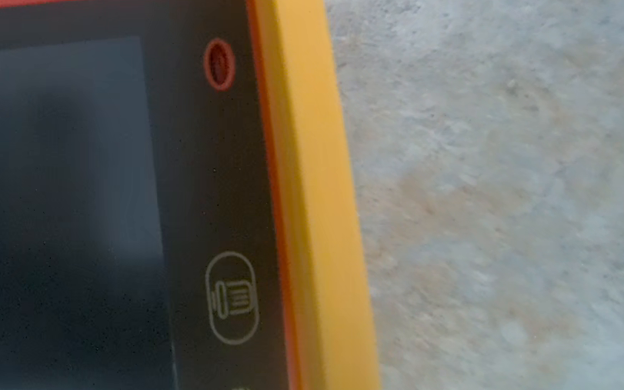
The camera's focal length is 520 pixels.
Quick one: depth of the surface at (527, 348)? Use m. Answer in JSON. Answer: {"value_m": 0.157}
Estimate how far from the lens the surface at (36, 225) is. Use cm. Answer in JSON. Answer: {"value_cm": 8.9}
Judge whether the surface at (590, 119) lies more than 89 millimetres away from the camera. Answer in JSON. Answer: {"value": true}
